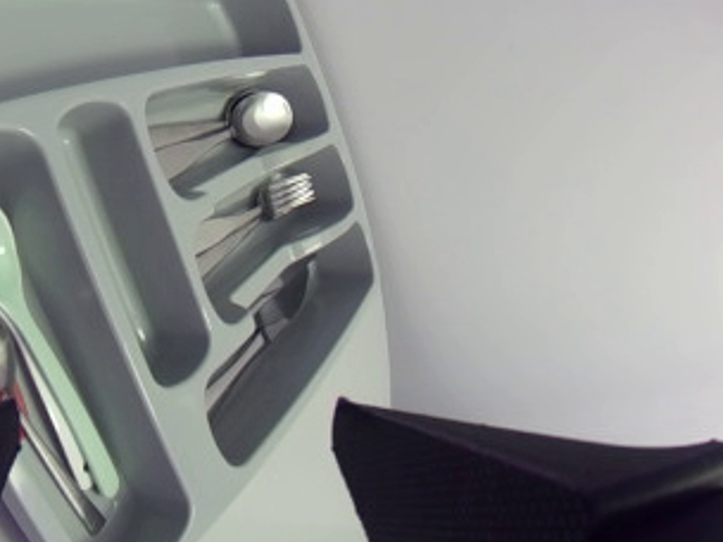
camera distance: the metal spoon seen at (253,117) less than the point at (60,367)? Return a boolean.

false

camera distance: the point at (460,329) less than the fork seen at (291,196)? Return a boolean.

false

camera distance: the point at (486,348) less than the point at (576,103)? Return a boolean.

false

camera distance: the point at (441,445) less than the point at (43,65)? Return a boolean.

true

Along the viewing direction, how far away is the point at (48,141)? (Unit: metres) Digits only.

0.166

